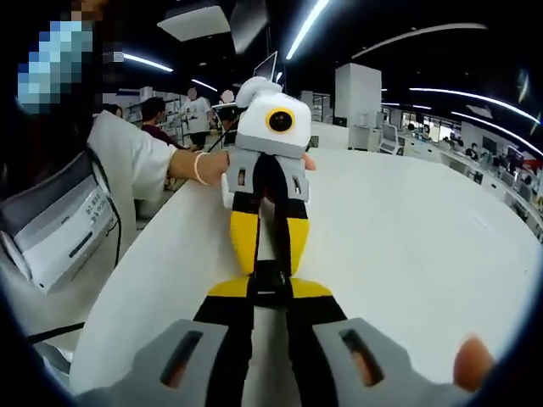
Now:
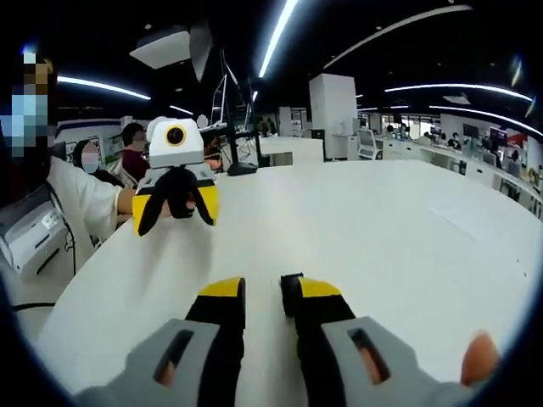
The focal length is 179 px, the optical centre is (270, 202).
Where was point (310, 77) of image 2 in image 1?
[338, 65]
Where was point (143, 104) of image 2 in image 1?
[164, 76]
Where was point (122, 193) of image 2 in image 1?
[176, 154]
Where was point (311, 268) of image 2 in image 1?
[408, 238]
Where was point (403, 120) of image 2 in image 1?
[425, 121]
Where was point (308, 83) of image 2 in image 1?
[334, 70]
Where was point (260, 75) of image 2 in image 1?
[288, 57]
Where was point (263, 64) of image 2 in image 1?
[292, 46]
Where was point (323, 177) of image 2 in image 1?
[375, 166]
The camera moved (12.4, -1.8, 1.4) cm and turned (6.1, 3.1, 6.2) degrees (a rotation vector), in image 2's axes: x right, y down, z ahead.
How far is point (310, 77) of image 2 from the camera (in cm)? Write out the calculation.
Same point in image 1: (338, 65)
Lens distortion: too large to triangulate
Estimated depth ≈ 420.7 cm
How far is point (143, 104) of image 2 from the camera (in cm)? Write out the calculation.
Same point in image 1: (164, 76)
Lens distortion: too large to triangulate
Estimated depth ≈ 373.6 cm
